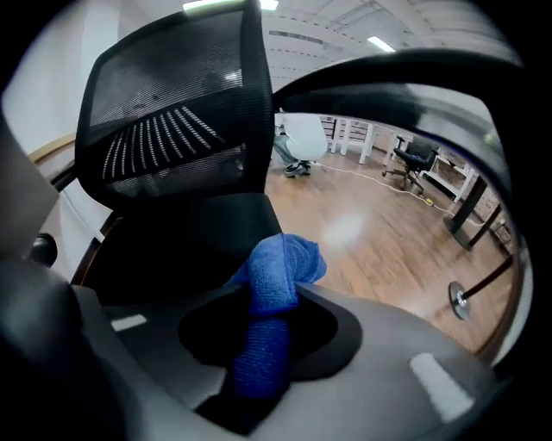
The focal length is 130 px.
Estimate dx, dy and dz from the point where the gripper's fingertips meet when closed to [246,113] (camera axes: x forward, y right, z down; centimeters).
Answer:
(6.7, -3.8, -22.4)

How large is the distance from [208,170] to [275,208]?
82.0 cm

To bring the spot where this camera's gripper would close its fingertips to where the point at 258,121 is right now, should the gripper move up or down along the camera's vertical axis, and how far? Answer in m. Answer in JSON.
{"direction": "up", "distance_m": 0.212}

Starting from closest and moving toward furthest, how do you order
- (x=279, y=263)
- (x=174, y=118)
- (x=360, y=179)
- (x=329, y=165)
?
(x=279, y=263)
(x=174, y=118)
(x=360, y=179)
(x=329, y=165)

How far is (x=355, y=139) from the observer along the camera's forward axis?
2595 millimetres

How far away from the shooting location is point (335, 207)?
1050mm

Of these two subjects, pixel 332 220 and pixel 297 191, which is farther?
pixel 297 191

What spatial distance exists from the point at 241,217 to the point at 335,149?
292.5cm

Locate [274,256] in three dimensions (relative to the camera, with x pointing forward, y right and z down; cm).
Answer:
(10.7, 0.0, 3.1)

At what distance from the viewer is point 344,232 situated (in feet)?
2.733

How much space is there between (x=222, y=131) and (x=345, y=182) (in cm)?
156.4

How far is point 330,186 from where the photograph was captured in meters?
1.319

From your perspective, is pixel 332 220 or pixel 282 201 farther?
pixel 282 201

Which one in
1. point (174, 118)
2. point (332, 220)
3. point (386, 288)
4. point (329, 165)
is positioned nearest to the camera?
point (174, 118)

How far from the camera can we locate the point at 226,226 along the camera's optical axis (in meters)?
0.246

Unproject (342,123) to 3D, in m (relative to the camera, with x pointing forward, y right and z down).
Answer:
(2.195, 1.442, -2.021)

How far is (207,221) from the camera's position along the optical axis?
256 millimetres

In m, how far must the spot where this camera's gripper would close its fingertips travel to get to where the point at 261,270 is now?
0.017

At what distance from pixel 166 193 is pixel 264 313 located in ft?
1.134

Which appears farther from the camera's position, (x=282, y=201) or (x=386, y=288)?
(x=282, y=201)

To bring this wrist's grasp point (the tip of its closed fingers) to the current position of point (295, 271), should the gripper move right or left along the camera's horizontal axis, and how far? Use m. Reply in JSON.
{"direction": "right", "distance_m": 0.025}

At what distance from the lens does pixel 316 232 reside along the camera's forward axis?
0.846 m

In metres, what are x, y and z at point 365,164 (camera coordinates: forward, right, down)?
(1.989, 1.654, -1.011)

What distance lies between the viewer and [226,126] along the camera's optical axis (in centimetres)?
18.5

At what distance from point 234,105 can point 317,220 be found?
0.885 metres

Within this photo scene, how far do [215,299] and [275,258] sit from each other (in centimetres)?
5.4

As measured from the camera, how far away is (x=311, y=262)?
123mm
